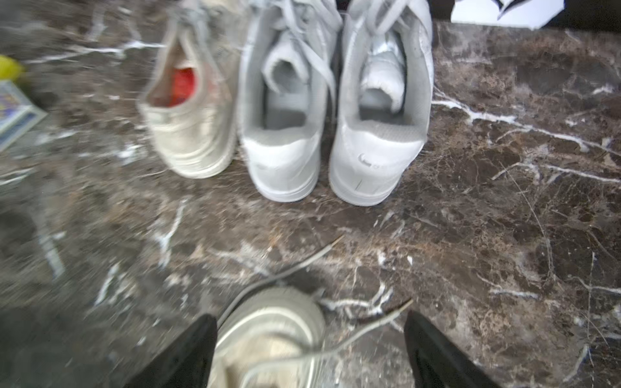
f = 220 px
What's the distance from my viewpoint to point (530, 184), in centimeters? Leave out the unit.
25.5

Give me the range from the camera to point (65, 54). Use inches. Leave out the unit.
12.2

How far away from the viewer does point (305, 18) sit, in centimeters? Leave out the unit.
17.9

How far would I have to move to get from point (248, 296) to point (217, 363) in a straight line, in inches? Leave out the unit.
2.5

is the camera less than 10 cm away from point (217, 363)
no

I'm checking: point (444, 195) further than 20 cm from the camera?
yes

